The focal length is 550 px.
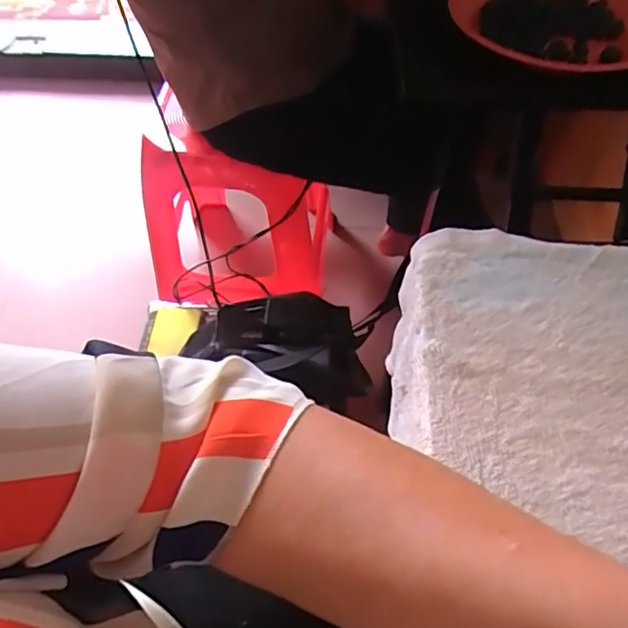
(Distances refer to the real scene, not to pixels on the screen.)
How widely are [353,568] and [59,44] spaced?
183.3 centimetres

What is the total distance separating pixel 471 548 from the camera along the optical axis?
0.21 metres

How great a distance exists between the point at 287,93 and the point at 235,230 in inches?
28.19

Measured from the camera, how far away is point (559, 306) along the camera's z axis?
13.35 inches

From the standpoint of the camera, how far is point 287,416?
26.2 cm

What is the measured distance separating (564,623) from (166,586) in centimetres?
27.4

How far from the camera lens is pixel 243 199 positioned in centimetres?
138.3

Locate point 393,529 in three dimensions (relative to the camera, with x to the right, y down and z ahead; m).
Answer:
(0.031, 0.084, 0.222)

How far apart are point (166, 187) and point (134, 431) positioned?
81.4 cm

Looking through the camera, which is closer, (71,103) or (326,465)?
(326,465)

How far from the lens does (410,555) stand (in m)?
0.21

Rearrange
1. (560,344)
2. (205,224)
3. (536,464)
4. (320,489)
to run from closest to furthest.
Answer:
(320,489) → (536,464) → (560,344) → (205,224)

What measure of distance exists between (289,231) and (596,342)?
74.2 centimetres

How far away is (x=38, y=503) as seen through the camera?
21.6 cm

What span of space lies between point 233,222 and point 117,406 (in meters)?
1.25

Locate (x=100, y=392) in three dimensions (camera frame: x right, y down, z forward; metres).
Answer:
(-0.093, 0.034, 0.244)

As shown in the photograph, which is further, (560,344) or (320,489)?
(560,344)

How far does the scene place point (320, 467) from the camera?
240 millimetres

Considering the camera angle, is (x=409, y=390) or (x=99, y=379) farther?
(x=409, y=390)

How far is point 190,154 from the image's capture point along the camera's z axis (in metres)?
0.87

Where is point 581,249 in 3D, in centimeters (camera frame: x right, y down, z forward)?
(17.7, -4.3, 36.5)

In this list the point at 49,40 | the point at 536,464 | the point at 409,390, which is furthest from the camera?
the point at 49,40

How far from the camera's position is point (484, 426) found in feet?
0.97
